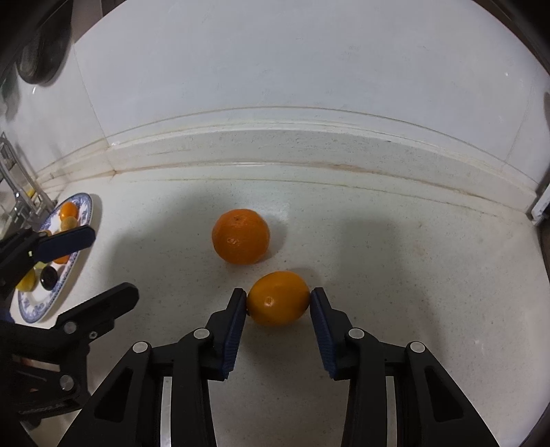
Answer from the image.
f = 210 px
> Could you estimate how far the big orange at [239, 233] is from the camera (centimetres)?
13.3 centimetres.
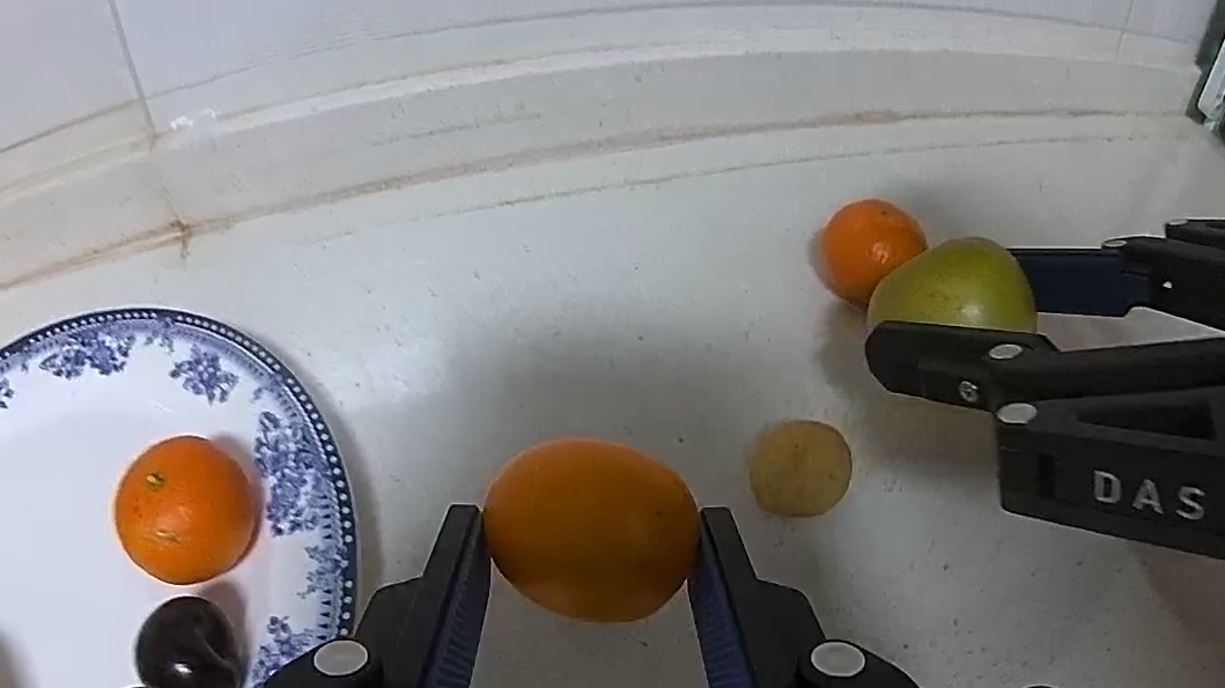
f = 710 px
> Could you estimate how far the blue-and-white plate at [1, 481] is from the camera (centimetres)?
18.4 centimetres.
